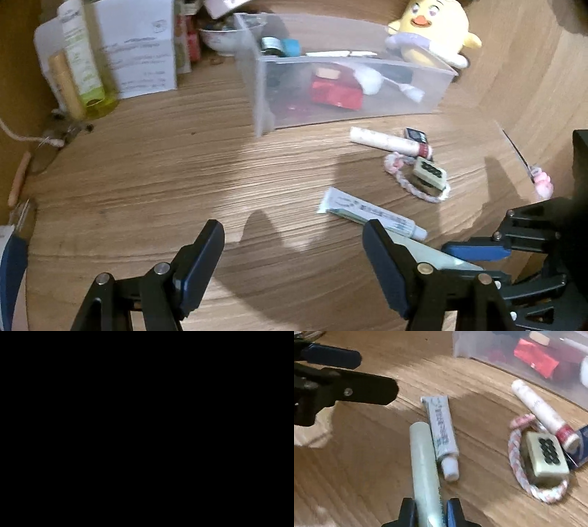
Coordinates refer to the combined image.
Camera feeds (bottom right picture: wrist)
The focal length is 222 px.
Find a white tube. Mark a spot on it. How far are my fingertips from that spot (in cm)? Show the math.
Where the fingertips would meet: pixel (429, 512), depth ≈ 12.9 cm
White tube: pixel (443, 432), depth ≈ 14.9 cm
Forward = object depth - fingertip depth = 14.9 - 12.9 = 2.0 cm
Right of the fingertips ≈ 0.9 cm
Down from the fingertips ≈ -4.9 cm
Straight-line distance = √(forward² + right² + down²) = √(2.0² + 0.9² + (-4.9)²) = 5.4 cm
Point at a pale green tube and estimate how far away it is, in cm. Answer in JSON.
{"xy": [428, 485], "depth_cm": 12.4}
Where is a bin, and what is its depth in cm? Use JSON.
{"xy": [569, 356], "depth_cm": 15.3}
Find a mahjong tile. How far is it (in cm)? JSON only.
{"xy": [543, 453], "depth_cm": 12.9}
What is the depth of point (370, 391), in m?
0.13
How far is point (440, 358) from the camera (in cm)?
24.2
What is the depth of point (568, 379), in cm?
17.0
